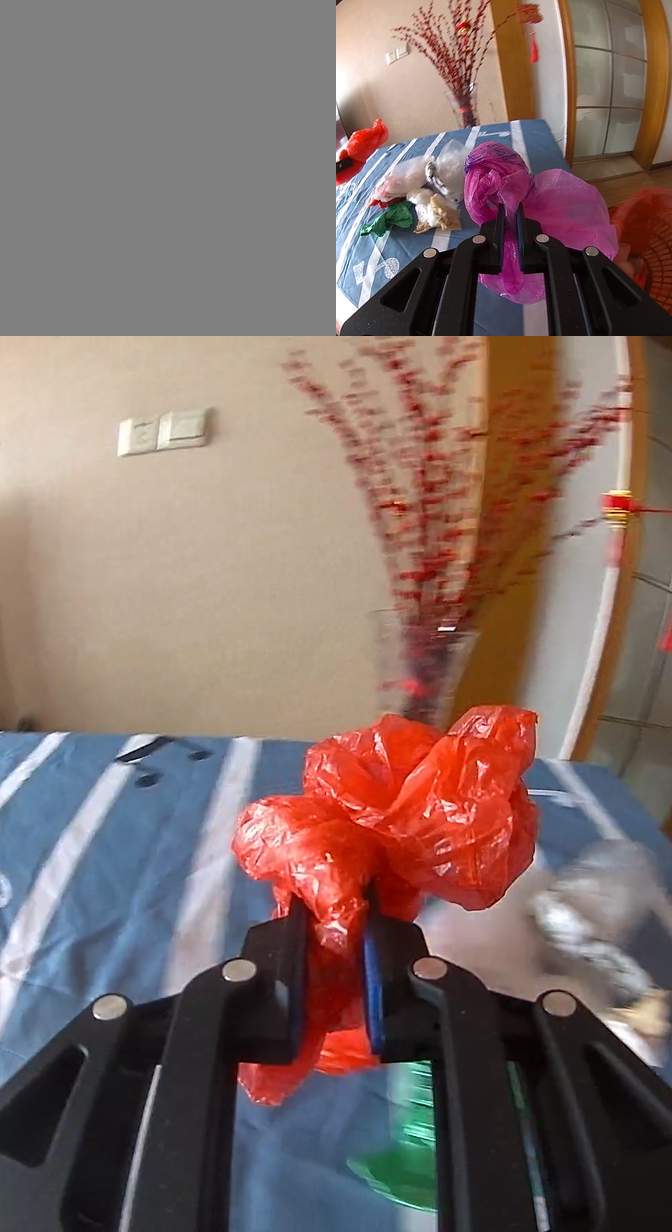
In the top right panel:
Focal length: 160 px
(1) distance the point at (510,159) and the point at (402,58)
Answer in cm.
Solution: 103.3cm
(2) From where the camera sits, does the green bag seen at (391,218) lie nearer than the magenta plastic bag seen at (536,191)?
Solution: Nope
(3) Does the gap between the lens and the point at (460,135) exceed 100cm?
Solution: Nope
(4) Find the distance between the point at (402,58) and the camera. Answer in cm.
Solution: 63.8cm
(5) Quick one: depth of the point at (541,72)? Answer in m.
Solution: 0.735m
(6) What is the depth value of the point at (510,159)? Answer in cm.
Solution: 13.4cm
